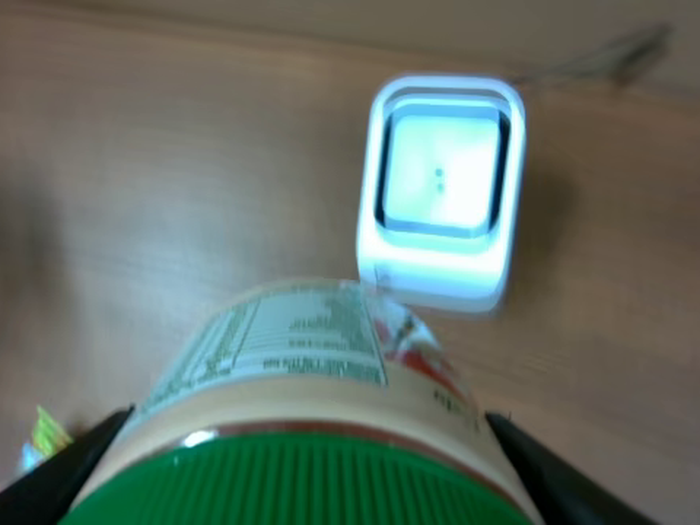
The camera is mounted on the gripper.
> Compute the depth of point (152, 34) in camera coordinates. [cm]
Close to 45.0 centimeters.
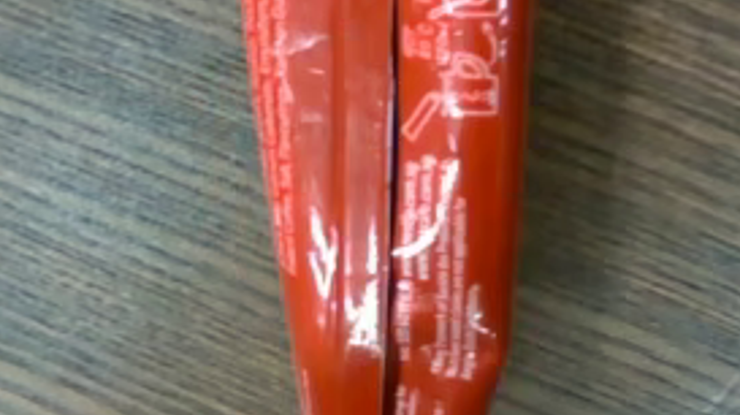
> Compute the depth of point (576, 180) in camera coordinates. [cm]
Close to 9.3 centimeters.
